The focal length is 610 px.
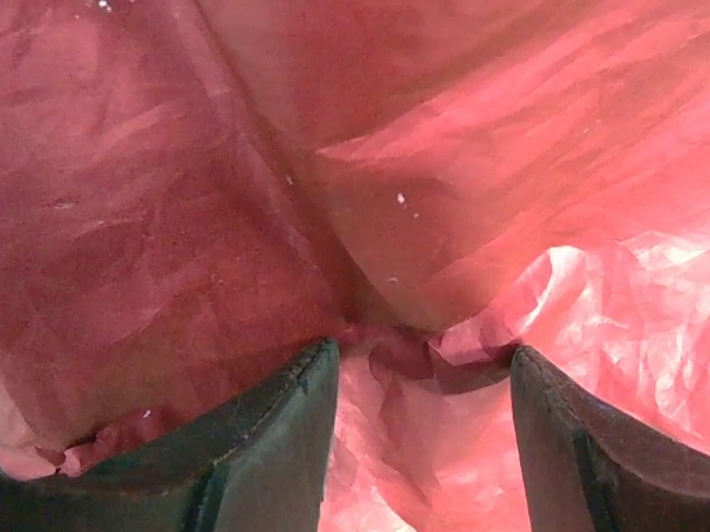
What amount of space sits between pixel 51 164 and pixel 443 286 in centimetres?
7.2

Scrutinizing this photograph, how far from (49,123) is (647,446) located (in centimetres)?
10.1

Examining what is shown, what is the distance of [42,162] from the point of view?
10.1cm

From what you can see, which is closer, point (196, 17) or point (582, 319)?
point (196, 17)

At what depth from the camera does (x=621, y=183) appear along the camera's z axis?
0.402 ft

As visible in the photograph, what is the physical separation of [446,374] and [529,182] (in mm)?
47

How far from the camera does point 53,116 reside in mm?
99

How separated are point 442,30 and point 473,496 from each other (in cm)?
10.9

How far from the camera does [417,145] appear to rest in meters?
0.108

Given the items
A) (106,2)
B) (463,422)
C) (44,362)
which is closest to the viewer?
(106,2)

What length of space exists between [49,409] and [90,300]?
26mm

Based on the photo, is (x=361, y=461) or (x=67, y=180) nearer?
(x=67, y=180)

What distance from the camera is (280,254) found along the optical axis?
0.397ft

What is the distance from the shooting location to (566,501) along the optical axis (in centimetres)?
8.3

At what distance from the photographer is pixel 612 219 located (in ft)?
0.417

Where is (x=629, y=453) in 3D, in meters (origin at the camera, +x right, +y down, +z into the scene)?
(0.036, 0.025, 0.075)

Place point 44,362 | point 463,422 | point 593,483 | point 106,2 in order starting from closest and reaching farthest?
point 593,483 < point 106,2 < point 44,362 < point 463,422

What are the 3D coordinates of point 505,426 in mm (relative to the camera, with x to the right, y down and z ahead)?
(37, 40, 144)

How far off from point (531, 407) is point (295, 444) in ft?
0.147

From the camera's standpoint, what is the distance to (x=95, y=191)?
4.16 inches

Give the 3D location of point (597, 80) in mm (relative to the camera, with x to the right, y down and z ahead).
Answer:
(46, -35, 110)

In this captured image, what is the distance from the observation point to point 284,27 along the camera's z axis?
0.095 metres

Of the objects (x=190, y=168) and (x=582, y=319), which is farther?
(x=582, y=319)
